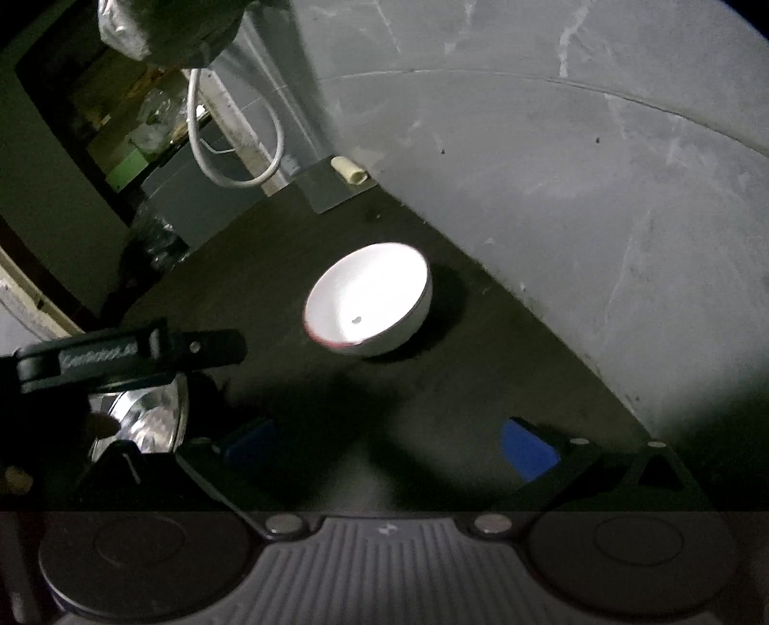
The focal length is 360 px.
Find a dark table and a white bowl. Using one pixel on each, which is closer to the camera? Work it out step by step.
Dark table: at (269, 337), depth ≈ 30.0 cm
White bowl: at (370, 301), depth ≈ 25.2 cm
Comparison: 25.2 < 30.0
Closer: white bowl
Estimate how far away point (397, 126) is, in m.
0.233
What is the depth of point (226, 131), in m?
0.653
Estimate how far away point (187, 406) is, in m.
0.249
